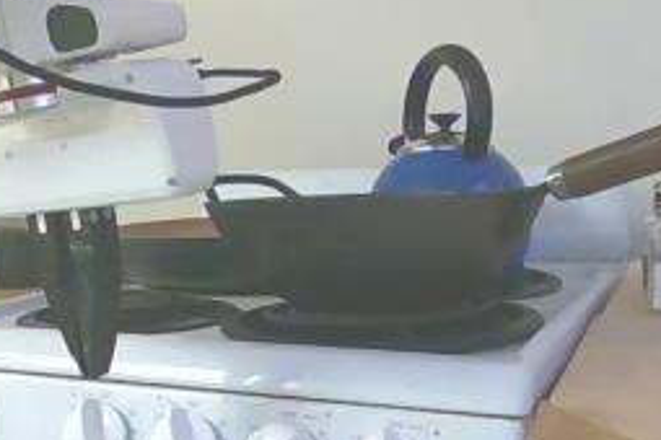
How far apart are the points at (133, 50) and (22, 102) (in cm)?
7.4
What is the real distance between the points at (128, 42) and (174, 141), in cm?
5.4
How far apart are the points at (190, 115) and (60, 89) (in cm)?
7.3
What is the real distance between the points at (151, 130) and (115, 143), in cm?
3.0
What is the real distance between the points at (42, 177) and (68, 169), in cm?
2.1
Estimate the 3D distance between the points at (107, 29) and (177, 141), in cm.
6.5
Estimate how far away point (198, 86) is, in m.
0.537
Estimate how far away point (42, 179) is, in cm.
57.3
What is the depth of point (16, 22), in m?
0.531
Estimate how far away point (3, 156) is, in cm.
58.9
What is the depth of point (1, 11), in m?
0.534
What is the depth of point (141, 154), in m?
0.526
